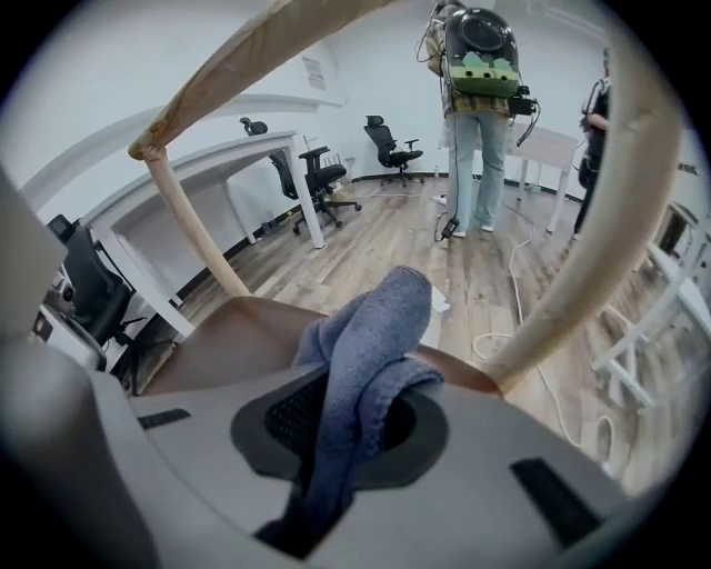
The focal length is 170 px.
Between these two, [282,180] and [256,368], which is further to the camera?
[282,180]

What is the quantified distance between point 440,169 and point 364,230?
2319mm

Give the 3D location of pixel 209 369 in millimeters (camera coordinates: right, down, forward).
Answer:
(-154, 95, 145)

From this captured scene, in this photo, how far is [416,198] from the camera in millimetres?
1665

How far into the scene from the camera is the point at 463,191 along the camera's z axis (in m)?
0.843

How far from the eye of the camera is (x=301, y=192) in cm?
91.5

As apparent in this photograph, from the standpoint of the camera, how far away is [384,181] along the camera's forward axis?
99.60 inches

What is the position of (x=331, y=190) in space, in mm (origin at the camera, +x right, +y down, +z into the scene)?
(-149, -899, 1483)

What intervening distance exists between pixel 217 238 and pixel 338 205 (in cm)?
120.9

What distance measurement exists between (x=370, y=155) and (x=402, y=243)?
8.577 feet

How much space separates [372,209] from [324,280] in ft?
3.582

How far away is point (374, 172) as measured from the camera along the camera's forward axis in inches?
110.37

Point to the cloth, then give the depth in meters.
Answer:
(372,335), 0.076 meters

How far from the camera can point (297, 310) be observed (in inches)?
7.47

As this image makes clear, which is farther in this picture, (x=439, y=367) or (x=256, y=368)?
(x=256, y=368)

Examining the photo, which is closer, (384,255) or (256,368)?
(256,368)

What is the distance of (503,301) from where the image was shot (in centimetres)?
55.6

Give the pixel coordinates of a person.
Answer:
[479,112]

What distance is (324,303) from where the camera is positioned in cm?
76.9
